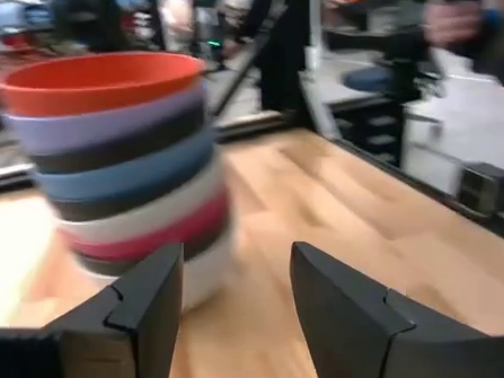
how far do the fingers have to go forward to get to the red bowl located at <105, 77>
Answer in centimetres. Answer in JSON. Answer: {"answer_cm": 25.1}
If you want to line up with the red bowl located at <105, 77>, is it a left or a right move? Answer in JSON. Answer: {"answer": "left"}
